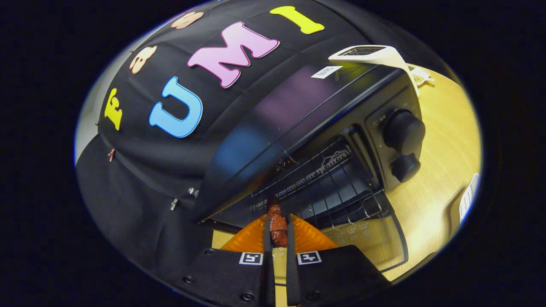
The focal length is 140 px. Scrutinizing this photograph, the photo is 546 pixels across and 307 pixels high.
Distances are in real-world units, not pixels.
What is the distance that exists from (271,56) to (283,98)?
0.49m

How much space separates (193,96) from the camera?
48.4cm

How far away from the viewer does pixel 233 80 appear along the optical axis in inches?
18.83

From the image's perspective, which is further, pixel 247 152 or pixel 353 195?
pixel 353 195

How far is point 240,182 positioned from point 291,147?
54 millimetres

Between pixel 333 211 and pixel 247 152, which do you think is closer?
pixel 247 152

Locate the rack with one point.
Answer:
(324, 183)

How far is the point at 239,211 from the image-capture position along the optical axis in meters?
0.24

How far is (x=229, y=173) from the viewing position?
0.14 metres

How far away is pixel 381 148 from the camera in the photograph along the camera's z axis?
0.284 feet

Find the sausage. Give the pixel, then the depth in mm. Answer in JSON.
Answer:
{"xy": [277, 221], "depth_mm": 117}

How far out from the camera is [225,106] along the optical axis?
544 millimetres

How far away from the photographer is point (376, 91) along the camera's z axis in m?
0.06

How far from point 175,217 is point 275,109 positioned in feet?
3.16

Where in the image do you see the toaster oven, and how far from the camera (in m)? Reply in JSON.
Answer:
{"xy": [332, 128], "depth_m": 0.074}

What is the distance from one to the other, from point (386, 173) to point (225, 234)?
53.4 centimetres

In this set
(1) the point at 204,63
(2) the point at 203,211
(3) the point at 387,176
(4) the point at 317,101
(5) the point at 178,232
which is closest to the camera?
(4) the point at 317,101

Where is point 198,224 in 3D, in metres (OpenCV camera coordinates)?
(-0.121, 0.115, 0.168)

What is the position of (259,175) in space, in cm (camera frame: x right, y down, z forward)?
(-1.3, 1.4, 9.8)

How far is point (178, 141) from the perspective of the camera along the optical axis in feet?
1.93
